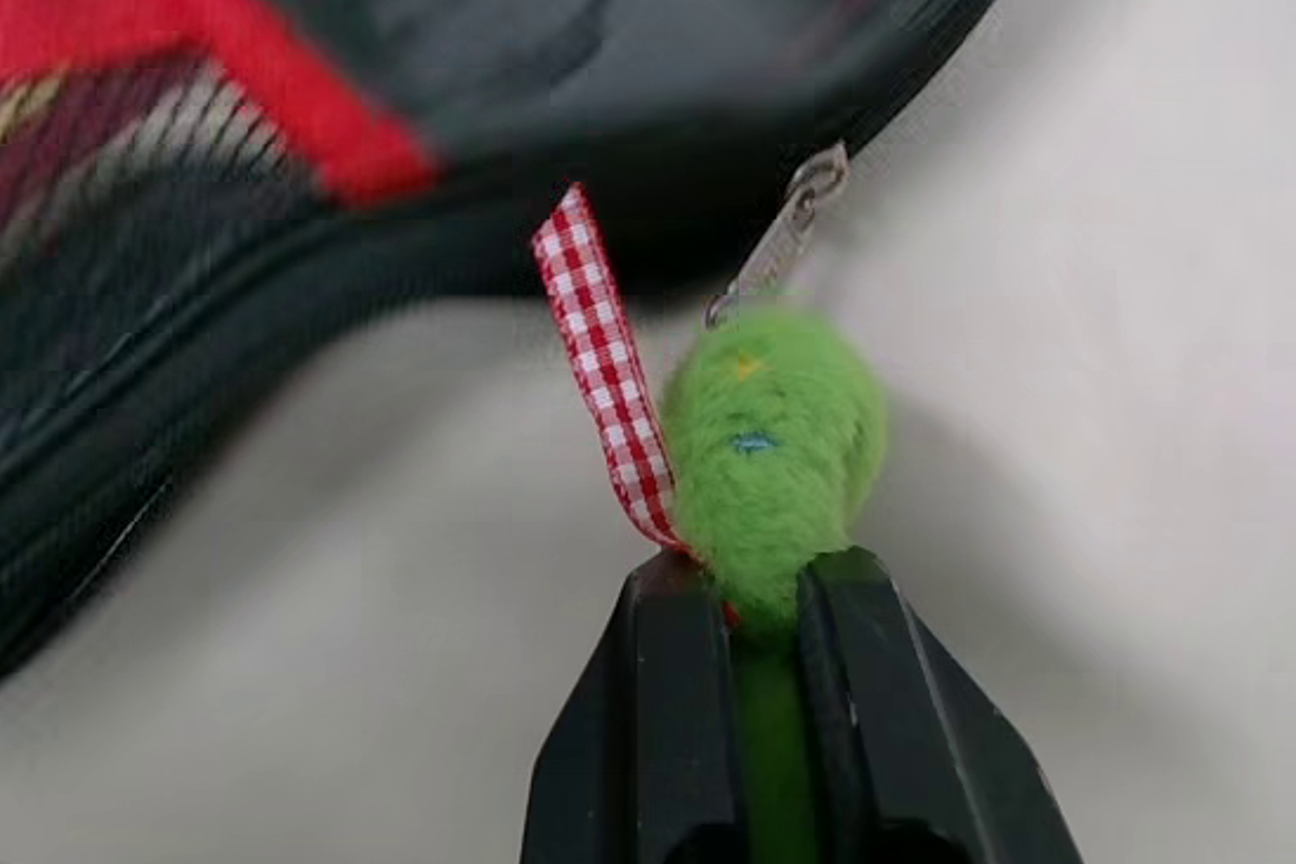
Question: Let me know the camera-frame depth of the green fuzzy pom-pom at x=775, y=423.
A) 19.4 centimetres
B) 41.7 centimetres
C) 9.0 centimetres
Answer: C)

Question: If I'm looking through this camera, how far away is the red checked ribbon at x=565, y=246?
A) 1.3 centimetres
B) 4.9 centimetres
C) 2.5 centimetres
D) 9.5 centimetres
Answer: D)

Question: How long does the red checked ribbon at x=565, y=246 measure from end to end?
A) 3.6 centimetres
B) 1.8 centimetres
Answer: A)

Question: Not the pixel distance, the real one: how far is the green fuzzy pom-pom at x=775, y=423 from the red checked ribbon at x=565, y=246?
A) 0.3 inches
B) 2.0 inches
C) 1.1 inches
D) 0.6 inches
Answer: C)

